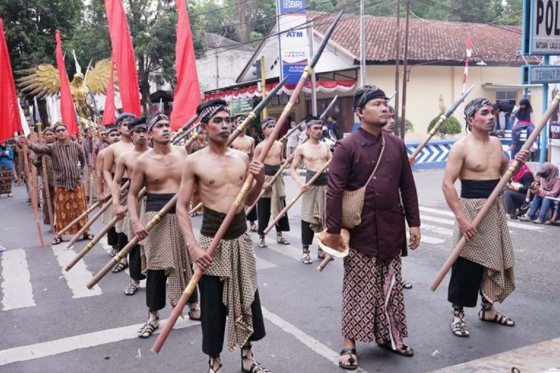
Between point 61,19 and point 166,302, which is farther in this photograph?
point 61,19

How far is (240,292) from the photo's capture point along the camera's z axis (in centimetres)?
402

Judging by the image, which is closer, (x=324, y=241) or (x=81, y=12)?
(x=324, y=241)

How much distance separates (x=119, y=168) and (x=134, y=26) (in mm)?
21956

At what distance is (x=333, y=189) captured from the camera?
418 cm

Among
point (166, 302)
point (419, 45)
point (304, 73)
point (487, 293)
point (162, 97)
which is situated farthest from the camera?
point (162, 97)

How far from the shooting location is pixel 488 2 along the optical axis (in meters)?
39.8

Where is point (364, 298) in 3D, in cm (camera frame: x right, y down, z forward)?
(65, 87, 424)

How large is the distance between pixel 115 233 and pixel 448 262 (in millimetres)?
5292

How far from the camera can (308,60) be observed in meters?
18.3

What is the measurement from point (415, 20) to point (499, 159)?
2852 cm

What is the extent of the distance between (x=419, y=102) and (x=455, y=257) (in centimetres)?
2052

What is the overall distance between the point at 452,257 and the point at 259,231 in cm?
465

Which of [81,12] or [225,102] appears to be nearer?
[225,102]

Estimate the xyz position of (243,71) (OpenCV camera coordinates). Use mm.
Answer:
(-2165, -6754, 32057)

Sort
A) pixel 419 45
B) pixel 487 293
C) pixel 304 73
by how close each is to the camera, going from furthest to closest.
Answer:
1. pixel 419 45
2. pixel 487 293
3. pixel 304 73

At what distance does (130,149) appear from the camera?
23.0 feet

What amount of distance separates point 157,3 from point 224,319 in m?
25.1

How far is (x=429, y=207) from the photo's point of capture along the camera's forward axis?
1197 centimetres

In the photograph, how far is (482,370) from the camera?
144 inches

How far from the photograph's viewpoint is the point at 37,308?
6191mm

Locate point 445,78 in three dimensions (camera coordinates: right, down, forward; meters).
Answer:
(7.45, -4.85, 24.53)

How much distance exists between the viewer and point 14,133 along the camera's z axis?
7550mm
